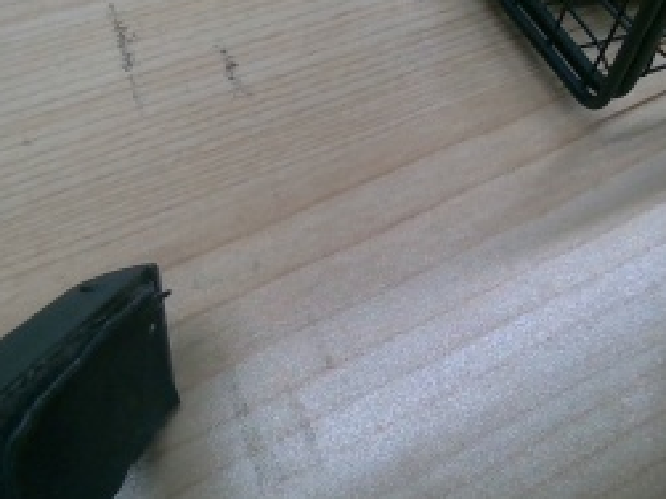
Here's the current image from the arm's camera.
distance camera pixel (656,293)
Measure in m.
0.100
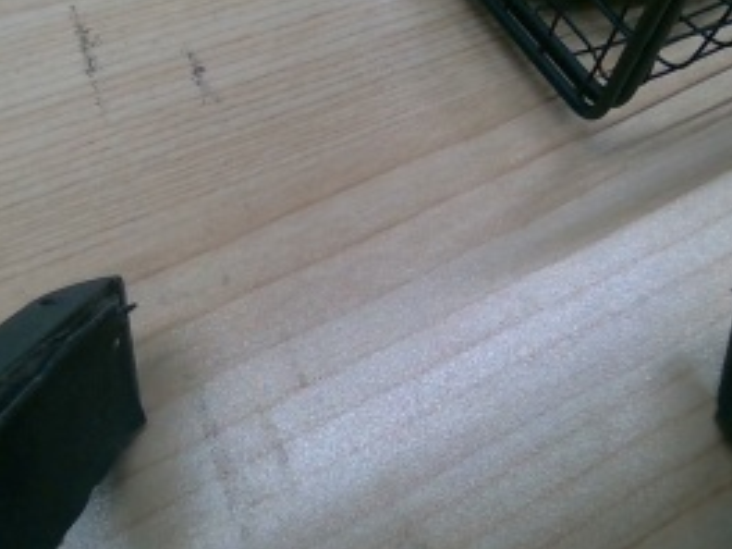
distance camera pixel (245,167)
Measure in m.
0.117
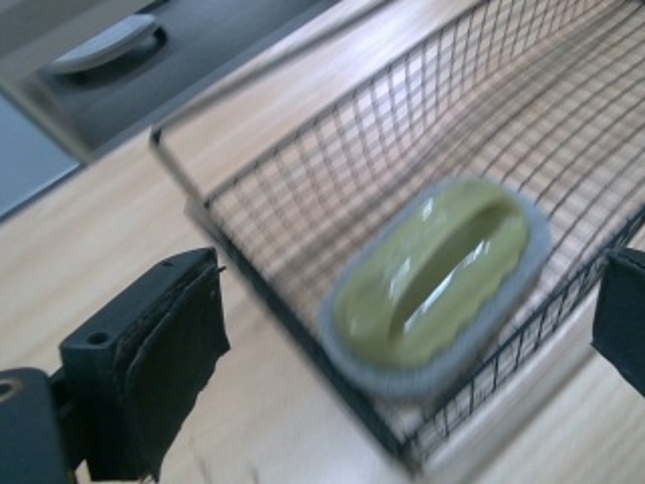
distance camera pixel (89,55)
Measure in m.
1.570
